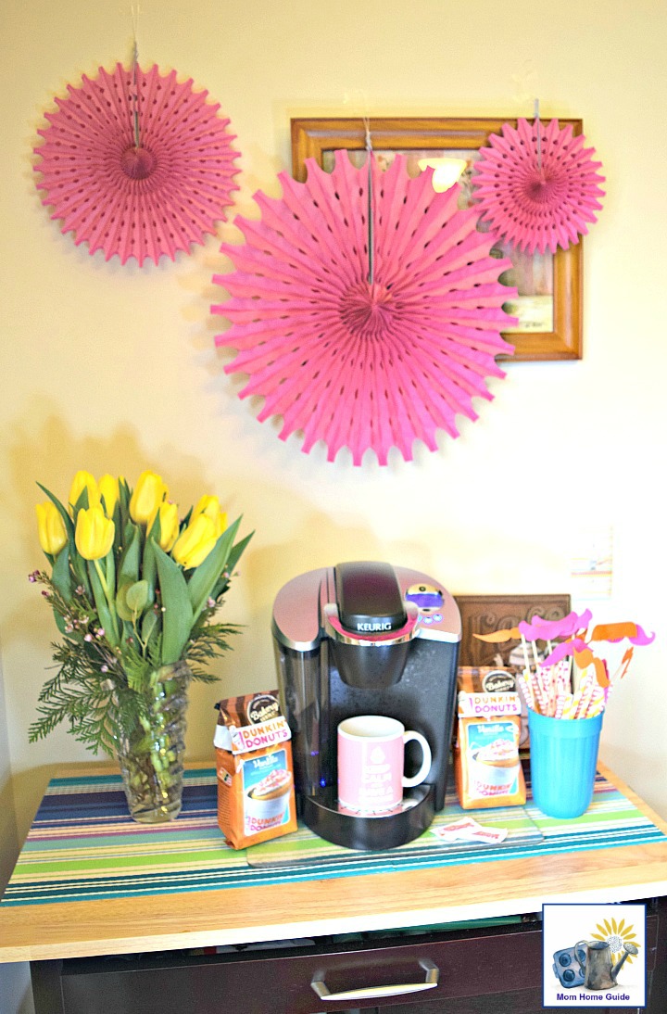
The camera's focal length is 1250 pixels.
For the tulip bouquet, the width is 0.2 meters.
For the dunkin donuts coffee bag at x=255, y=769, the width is 0.1 meters.
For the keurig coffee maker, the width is 0.2 meters.
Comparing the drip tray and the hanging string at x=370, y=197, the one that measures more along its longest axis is the hanging string.
